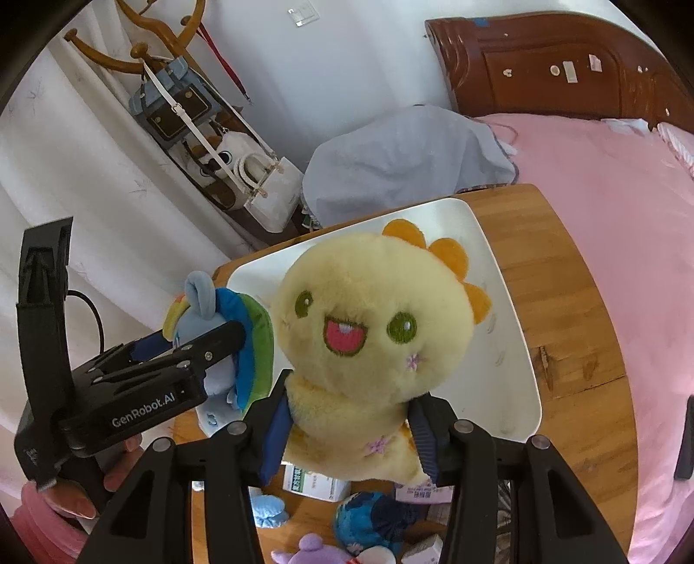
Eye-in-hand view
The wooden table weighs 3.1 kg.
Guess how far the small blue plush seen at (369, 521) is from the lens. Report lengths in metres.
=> 0.179
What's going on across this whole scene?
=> In a bedroom, a black gripper in front holds a soft yellow toy over a white tray on a wooden table, while a second gripper on the left holds a blue plush. More small toys and packages lie along the near side of the table. Behind it are a bed with pink bedding, something covered by a grey cloth, and bags hanging from a wooden stand beside a pale curtain.
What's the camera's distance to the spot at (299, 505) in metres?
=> 0.237
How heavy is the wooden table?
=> 3.1 kg
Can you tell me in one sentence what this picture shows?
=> A black gripper holds a smiling yellow plush toy above a white tray on a wooden table in a bedroom.
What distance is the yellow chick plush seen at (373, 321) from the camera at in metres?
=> 0.078
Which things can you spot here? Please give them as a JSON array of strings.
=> ["yellow plush toy", "blue plush toy", "black grippers", "white tray", "wooden table", "bed with pink bedding", "dark wooden headboard", "grey cloth", "hanging bags", "wooden coat stand", "pale curtain", "small toys and packages"]
